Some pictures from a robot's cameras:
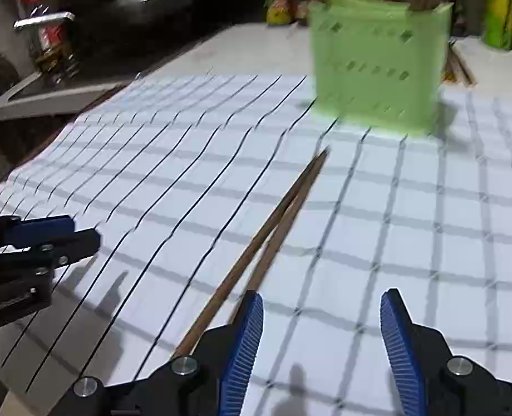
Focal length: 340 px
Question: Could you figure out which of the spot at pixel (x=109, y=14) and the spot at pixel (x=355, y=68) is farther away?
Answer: spot at pixel (x=109, y=14)

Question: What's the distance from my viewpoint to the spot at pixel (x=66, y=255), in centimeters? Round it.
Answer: 19

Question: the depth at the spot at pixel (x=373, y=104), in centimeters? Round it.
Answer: 33

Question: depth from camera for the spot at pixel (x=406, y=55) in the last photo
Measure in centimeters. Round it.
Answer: 27

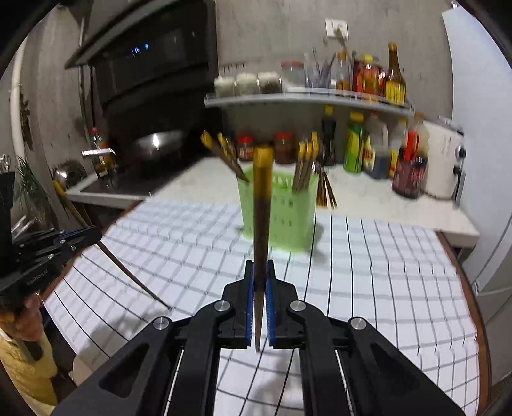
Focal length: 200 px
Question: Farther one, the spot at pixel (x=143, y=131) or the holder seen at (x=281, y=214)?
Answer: spot at pixel (x=143, y=131)

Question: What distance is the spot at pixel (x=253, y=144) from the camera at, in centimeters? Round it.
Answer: 80

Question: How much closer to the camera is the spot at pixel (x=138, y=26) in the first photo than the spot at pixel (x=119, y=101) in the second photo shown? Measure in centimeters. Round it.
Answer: 12

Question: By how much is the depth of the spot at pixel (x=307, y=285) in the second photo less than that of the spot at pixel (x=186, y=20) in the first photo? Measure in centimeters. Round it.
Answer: 46

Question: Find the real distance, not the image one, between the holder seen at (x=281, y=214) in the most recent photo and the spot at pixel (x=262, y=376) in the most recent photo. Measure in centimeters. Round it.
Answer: 26

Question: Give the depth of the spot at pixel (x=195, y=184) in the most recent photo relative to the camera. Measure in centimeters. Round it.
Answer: 69

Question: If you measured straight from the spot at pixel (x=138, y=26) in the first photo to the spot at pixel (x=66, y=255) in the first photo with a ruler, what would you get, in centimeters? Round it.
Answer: 70

